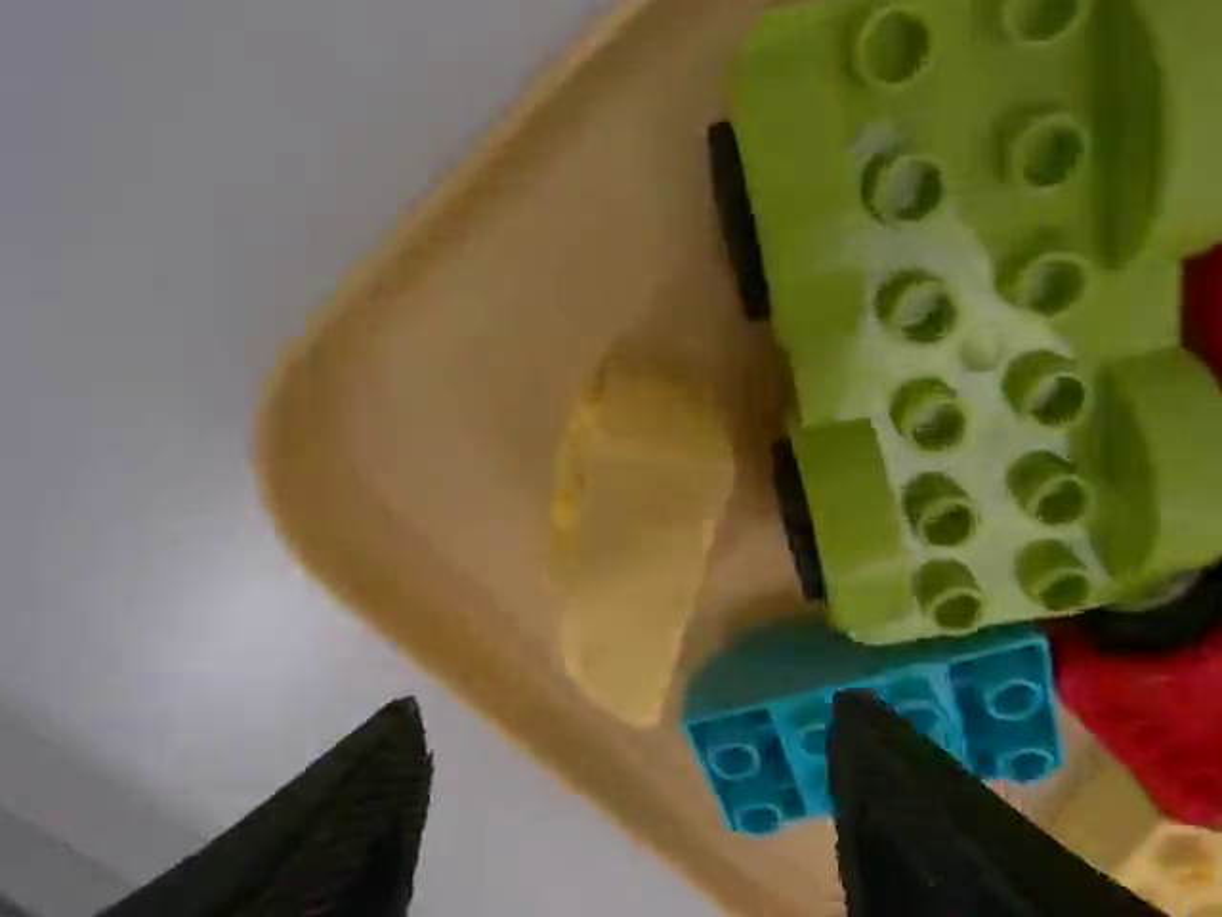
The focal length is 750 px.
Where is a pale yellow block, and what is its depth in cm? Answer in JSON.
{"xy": [650, 535], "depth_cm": 10.7}
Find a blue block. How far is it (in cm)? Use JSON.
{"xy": [783, 747], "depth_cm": 13.9}
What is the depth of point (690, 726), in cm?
14.2
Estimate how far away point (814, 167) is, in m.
0.09
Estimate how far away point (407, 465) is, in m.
0.14
